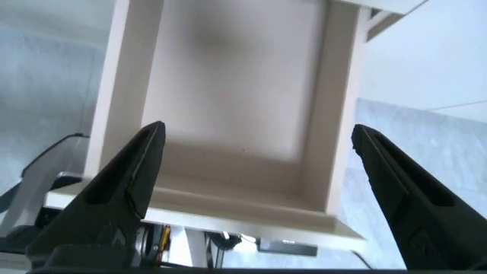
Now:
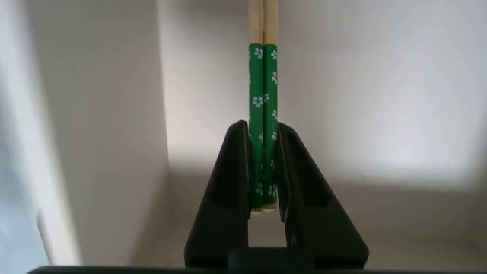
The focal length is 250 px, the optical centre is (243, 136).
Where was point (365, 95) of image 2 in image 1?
[245, 108]
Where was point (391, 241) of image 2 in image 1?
[257, 189]
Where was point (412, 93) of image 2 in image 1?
[266, 110]
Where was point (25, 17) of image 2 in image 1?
[126, 39]
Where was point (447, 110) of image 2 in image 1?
[281, 121]
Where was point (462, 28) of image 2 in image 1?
[284, 86]
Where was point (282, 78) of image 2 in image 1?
[207, 95]
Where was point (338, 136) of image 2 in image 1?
[232, 127]
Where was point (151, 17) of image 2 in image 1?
[151, 56]
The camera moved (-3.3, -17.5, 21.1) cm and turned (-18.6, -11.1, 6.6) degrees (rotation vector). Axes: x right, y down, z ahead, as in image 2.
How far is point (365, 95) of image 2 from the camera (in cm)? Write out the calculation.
In image 1: (245, 108)
Lens distortion: small
Without the rotation = (245, 108) rotated by (18.6, 11.1, -6.6) degrees = (288, 15)
Parallax in y = 15 - 95 = -80 px
Pixels from centre = 15 - 136 = -121 px
Depth = (focal length · move down - pixels from centre · move ahead) / parallax = (250 · (-17.5) - (-121) · 21.1) / (-80) = (-4375 - (-2553.1)) / (-80) = -1821.9 / (-80) = 22.8 cm
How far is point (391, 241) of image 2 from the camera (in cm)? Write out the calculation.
In image 1: (257, 189)
Lens distortion: small
Without the rotation = (257, 189) rotated by (18.6, 11.1, -6.6) degrees = (308, 102)
Parallax in y = 102 - 241 = -139 px
Pixels from centre = 102 - 136 = -34 px
Depth = (focal length · move down - pixels from centre · move ahead) / parallax = (250 · (-17.5) - (-34) · 21.1) / (-139) = (-4375 - (-717.4)) / (-139) = -3657.6 / (-139) = 26.3 cm
